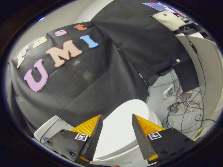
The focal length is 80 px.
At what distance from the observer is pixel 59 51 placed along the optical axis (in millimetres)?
582

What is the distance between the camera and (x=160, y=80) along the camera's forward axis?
98.1cm

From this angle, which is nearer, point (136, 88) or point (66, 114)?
point (66, 114)

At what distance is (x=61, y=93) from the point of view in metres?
0.548

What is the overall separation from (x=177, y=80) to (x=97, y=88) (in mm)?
882

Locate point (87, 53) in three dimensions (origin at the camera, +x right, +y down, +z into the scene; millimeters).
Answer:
(-271, -384, 759)

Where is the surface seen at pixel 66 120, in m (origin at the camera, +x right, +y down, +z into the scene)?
(-0.395, 0.356, 0.487)

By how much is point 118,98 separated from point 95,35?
1.050 meters

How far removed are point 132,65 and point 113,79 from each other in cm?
41.1

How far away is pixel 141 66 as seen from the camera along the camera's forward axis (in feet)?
3.255

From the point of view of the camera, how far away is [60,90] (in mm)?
552

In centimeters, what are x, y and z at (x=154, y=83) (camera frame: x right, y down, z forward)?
(68.6, -0.8, 108.5)

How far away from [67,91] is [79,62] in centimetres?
33.7

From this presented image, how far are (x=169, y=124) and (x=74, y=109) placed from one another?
0.779 meters

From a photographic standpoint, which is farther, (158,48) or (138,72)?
(138,72)

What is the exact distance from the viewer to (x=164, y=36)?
575 millimetres

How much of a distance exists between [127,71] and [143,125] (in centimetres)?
90.1

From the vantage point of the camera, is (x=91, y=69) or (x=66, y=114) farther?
(x=91, y=69)

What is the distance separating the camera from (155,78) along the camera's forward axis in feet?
3.362

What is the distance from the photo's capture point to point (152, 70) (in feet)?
3.173

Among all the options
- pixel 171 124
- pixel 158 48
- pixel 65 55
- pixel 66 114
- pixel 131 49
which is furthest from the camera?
pixel 131 49

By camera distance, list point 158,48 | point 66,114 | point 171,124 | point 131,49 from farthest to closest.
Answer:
point 131,49 > point 158,48 > point 66,114 > point 171,124

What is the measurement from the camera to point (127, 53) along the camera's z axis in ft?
3.289
